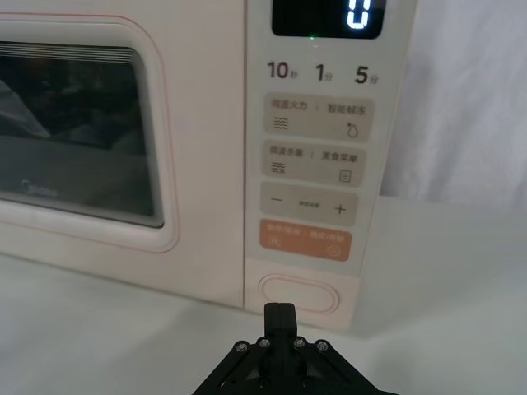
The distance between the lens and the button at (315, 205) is 19.7 centimeters.
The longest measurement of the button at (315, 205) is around 5.8 centimeters.
